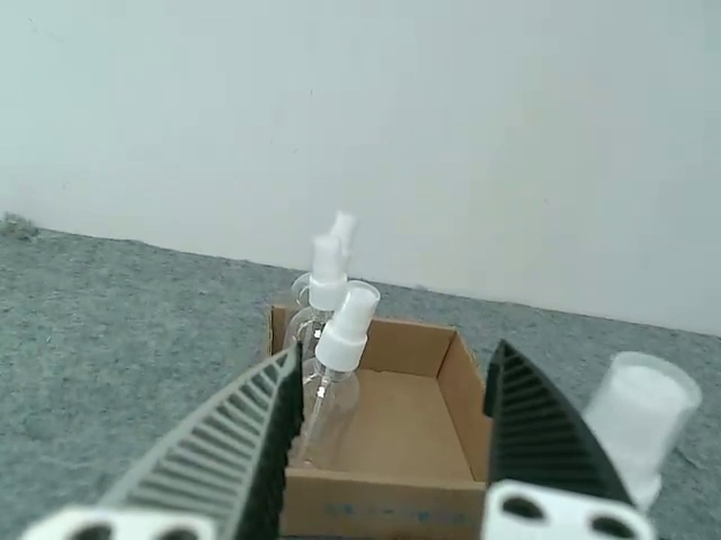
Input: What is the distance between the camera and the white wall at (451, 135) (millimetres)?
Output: Roughly 543 millimetres
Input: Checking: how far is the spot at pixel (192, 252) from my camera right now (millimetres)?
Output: Roughly 601 millimetres
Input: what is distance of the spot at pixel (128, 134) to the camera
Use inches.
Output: Roughly 20.3 inches
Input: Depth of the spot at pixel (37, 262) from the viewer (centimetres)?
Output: Roughly 47.7 centimetres
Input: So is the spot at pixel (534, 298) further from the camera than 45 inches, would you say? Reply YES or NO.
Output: NO
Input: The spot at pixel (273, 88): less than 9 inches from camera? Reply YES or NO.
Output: NO
